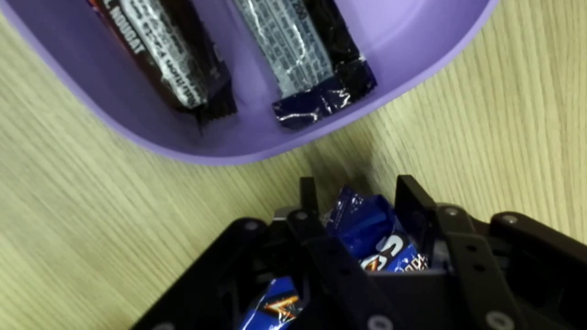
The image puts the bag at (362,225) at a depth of 15.9 centimetres.
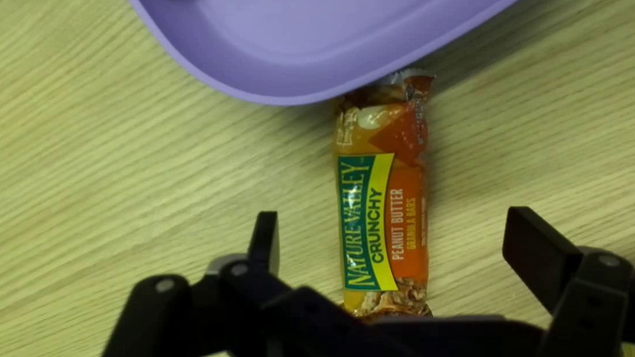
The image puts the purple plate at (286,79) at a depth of 19.0 centimetres.
